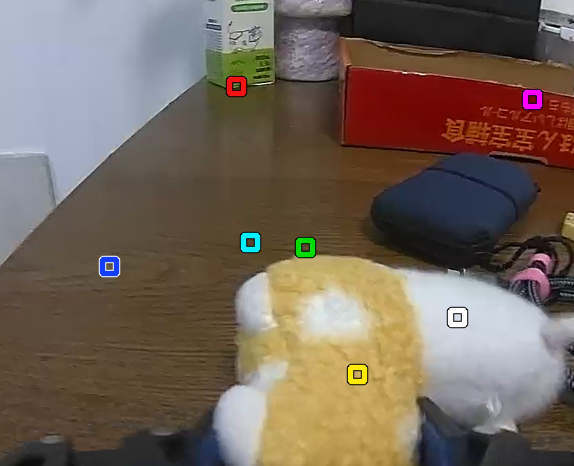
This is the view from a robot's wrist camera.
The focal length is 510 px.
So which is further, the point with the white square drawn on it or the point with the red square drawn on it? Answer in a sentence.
Of the point with the white square drawn on it and the point with the red square drawn on it, the one farther from the camera is the point with the red square drawn on it.
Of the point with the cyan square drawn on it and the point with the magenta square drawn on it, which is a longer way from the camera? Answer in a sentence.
Between the point with the cyan square drawn on it and the point with the magenta square drawn on it, the one lying at greater depth is the point with the magenta square drawn on it.
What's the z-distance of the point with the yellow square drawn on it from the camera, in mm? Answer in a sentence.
Looking through the camera, the point with the yellow square drawn on it is about 125 mm away.
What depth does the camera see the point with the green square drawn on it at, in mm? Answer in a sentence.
By my estimate, the point with the green square drawn on it is 287 mm from the camera.
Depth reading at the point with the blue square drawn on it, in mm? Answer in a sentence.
The scene depth at the point with the blue square drawn on it is 270 mm.
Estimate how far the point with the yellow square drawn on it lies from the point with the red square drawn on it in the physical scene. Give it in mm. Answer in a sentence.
The distance separating the point with the red square drawn on it and the point with the yellow square drawn on it is roughly 576 mm.
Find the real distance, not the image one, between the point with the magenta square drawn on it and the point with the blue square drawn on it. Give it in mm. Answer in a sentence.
The point with the magenta square drawn on it and the point with the blue square drawn on it sit about 357 mm from each other.
